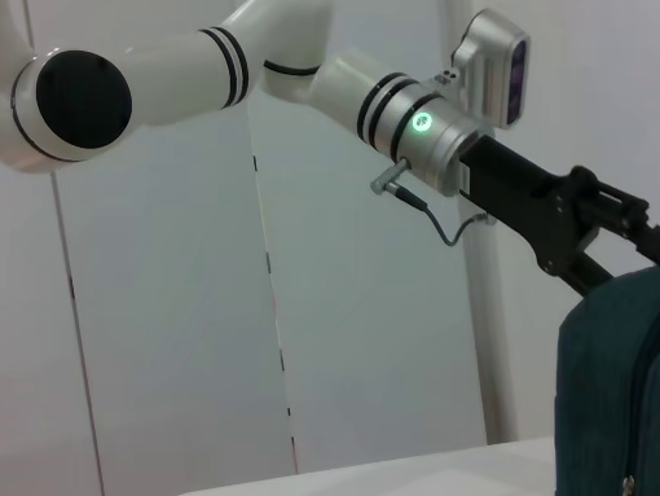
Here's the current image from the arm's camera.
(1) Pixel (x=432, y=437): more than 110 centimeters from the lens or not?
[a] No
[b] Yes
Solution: b
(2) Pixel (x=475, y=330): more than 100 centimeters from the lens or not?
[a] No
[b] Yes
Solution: b
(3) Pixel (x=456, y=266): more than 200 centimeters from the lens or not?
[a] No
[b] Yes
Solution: a
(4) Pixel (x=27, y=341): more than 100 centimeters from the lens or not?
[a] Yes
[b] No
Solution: a
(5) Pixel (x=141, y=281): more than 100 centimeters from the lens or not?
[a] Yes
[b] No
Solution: a
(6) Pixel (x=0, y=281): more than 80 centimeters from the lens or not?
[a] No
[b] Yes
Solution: b
